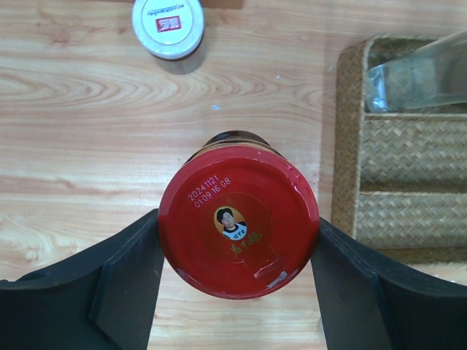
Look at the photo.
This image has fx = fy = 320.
Query: Does the red-lidded jar at (238, 211) measure wider than 0.05 meters across? Reply YES or NO.
Result: YES
Query: Report the depth value at the white-lidded jar at (168, 20). Report lengths in m. Digits only.
Result: 0.268
Query: How far back from the lens is the red-lidded jar at (238, 211)? Report lengths in m. Digits only.
Result: 0.123
Query: For this image, determine the depth of the woven tray at (438, 193). Report lengths in m. Digits only.
Result: 0.348
